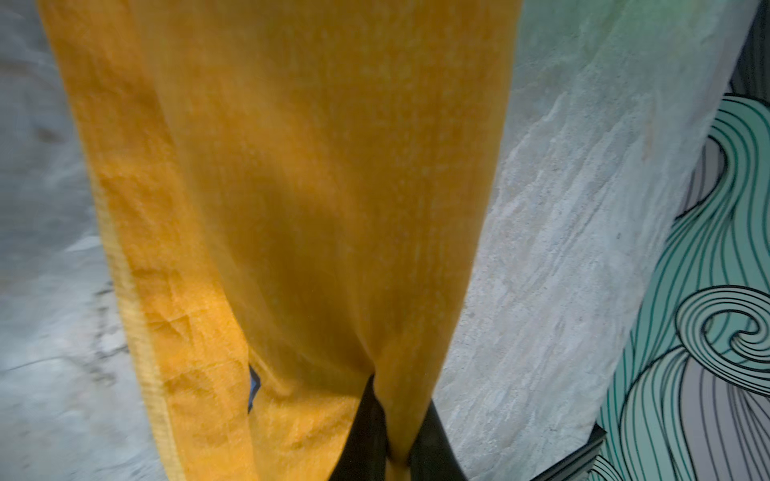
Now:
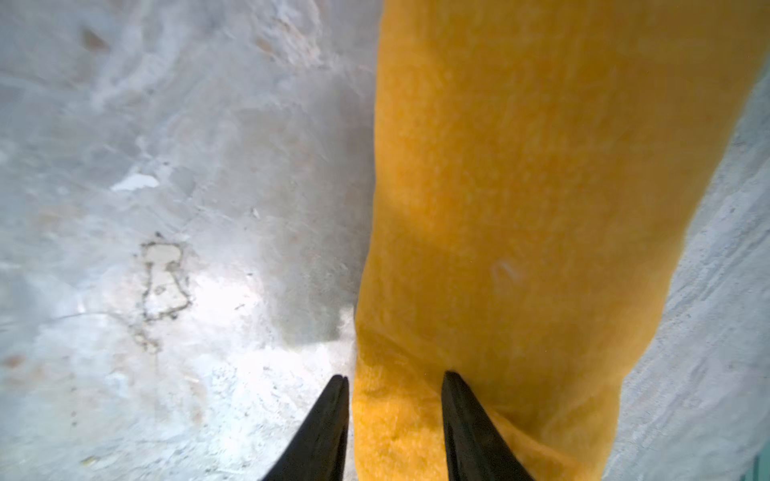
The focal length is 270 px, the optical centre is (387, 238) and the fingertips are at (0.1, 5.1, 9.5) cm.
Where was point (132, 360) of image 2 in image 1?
[87, 395]
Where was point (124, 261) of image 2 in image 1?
[78, 310]
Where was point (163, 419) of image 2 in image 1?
[120, 444]
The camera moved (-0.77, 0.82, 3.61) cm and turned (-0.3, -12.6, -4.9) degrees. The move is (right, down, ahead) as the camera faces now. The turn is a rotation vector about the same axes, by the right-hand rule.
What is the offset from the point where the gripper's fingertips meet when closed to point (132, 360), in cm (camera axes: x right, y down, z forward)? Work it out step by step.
Match in image 1: (87, 395)
Lens distortion: small
Without the rotation = (87, 395) rotated by (0.3, 12.6, 4.9) degrees = (186, 346)
Disparity in x = 186 - 132 = 54 px
Pixels from centre = 186 - 387 = -201 px
Depth = (focal length · move right - pixels from centre · move ahead) / disparity = (270 · (-0.77) - (-201) · 3.61) / 54 = (-207.9 - (-725.61)) / 54 = 517.71 / 54 = 9.6 cm
Right of the camera ≈ -9.1 cm
Down from the camera ≈ 4.1 cm
From the fingertips = (right, down, depth) - fingertips = (-9.1, 4.1, 9.6) - (0.1, 5.1, 9.5) = (-9.2, -1.0, 0.1) cm
Between the fingers? no
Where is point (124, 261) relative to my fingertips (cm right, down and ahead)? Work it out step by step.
Match in image 1: (78, 310)
Lens distortion: small
Without the rotation = (78, 310) rotated by (0.3, 12.6, 4.9) degrees = (186, 276)
Disparity in x = 186 - 124 = 62 px
Pixels from centre = 186 - 387 = -201 px
Depth = (focal length · move right - pixels from centre · move ahead) / disparity = (270 · (-0.77) - (-201) · 3.61) / 62 = (-207.9 - (-725.61)) / 62 = 517.71 / 62 = 8.4 cm
Right of the camera = (x - centre x) · depth / focal length = (124 - 387) · 8.4 / 270 = -8.2 cm
Down from the camera = (y - centre y) · depth / focal length = (261 - 238) · 8.4 / 270 = 0.7 cm
From the fingertips = (right, down, depth) - fingertips = (-8.2, 0.7, 8.4) - (0.1, 5.1, 9.5) = (-8.3, -4.4, -1.1) cm
Between the fingers? no
